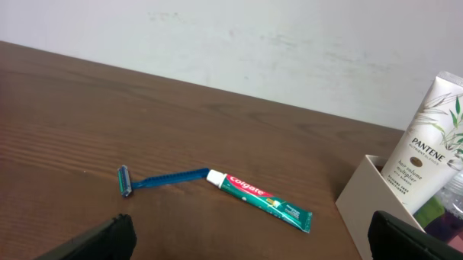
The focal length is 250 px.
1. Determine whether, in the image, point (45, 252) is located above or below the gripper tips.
below
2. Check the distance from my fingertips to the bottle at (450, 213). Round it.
27 cm
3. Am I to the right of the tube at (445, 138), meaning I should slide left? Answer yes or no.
no
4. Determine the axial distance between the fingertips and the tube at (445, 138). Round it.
14 cm
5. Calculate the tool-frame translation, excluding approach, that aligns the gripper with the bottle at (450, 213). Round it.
right by 21 cm, down by 11 cm
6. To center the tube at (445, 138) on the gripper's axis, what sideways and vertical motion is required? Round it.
right by 19 cm, down by 3 cm
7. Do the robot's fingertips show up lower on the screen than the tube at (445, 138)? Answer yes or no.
yes
